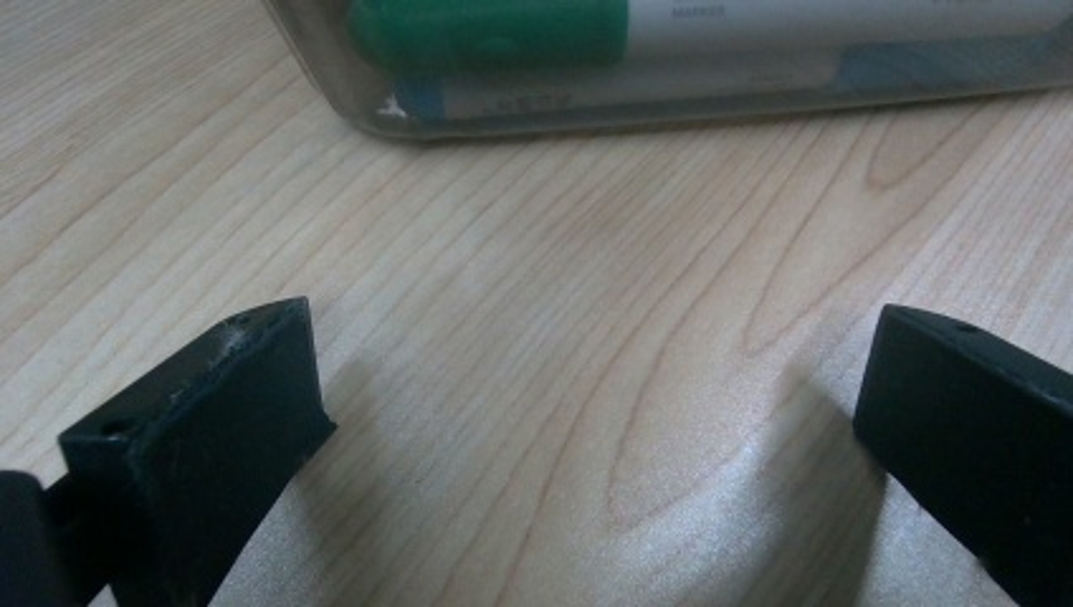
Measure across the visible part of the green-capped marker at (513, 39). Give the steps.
True size ≈ 4.8 cm
Opposite edges: (355, 39), (626, 39)
Size in pixels = 626 - 355 = 271 px
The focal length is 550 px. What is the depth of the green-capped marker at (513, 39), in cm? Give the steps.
Depth = focal length · true size / size in pixels = 550 · 4.8 / 271 = 9.7 cm
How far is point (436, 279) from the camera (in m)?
0.110
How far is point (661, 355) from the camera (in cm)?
10.5
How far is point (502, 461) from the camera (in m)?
0.096
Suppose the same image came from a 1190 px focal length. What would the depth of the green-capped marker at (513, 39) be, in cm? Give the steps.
Depth = focal length · true size / size in pixels = 1190 · 4.8 / 271 = 21.1 cm
